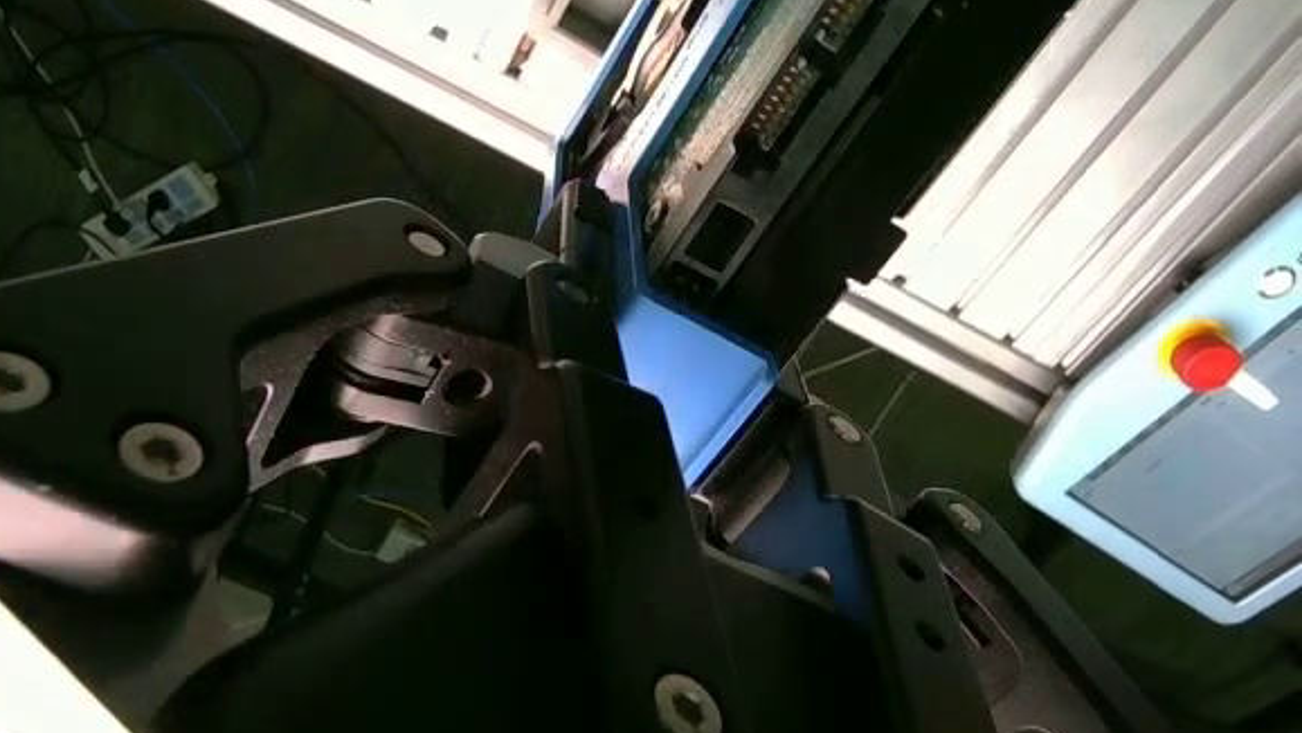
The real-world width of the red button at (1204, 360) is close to 0.030 metres.
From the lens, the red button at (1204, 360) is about 0.453 metres away.
